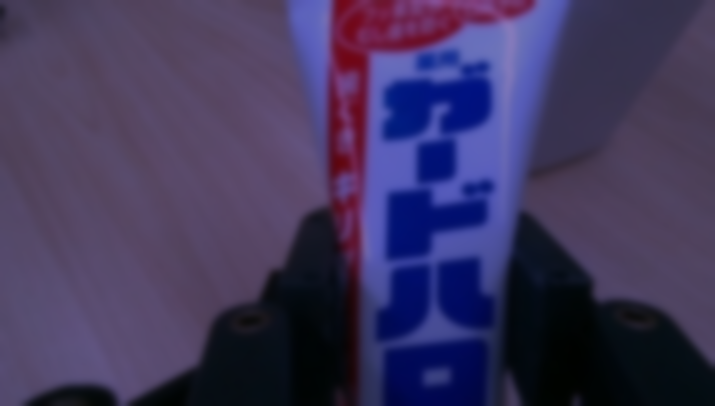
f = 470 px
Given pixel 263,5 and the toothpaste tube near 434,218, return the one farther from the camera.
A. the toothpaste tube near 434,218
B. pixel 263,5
B
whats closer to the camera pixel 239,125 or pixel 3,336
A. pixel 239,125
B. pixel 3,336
B
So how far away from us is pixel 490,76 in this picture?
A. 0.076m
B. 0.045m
A
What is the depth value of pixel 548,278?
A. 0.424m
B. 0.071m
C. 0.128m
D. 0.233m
B
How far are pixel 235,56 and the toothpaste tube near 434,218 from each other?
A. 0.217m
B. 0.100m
A
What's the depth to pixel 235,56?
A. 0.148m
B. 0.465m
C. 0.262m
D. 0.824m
C
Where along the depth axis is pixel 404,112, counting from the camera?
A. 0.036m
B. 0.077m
B
